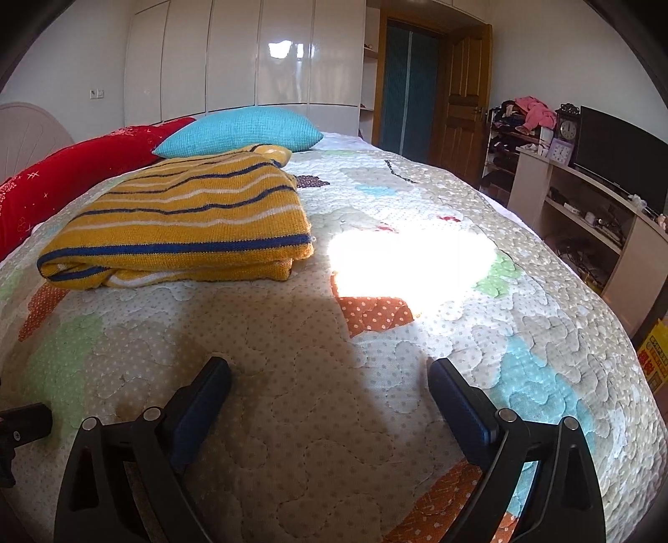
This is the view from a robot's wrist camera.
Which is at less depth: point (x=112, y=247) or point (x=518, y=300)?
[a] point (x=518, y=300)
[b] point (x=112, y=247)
[b] point (x=112, y=247)

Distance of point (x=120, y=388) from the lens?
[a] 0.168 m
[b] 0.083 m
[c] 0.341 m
[b] 0.083 m

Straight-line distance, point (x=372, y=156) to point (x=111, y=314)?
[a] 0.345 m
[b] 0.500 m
[b] 0.500 m

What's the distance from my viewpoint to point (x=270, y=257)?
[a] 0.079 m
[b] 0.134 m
[b] 0.134 m

